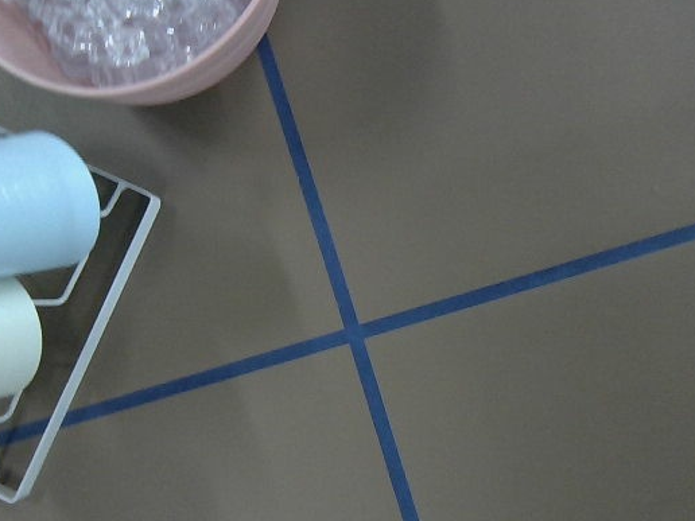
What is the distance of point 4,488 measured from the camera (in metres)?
0.41

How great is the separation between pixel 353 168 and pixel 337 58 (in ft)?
0.25

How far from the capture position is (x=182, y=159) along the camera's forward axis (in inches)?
16.79

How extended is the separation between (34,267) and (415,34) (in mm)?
272

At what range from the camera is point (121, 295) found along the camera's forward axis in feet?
1.38

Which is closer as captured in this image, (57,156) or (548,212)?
(57,156)

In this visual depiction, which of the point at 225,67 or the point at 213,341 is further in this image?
the point at 213,341

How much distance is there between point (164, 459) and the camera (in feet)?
1.33

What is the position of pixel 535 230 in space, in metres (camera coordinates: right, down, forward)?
(0.118, -0.019, 0.396)

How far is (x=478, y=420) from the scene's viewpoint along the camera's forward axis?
38.8cm

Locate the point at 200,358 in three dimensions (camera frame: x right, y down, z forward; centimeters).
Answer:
(-9.7, 6.5, 41.1)

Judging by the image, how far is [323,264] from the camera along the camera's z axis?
409 mm

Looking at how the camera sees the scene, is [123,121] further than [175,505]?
Yes

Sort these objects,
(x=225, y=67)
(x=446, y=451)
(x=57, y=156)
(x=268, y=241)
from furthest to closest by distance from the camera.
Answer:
(x=268, y=241) → (x=446, y=451) → (x=225, y=67) → (x=57, y=156)

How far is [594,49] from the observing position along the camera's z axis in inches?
15.86

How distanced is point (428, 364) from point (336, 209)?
0.12m

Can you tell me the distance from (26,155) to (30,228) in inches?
1.43

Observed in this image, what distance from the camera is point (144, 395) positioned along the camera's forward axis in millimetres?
413

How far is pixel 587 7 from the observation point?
1.330 feet

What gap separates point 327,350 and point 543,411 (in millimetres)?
140

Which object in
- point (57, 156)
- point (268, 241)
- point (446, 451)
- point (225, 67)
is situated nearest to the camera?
point (57, 156)

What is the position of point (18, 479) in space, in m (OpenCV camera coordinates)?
(-0.221, 0.147, 0.415)

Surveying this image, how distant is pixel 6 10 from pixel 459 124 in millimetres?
281
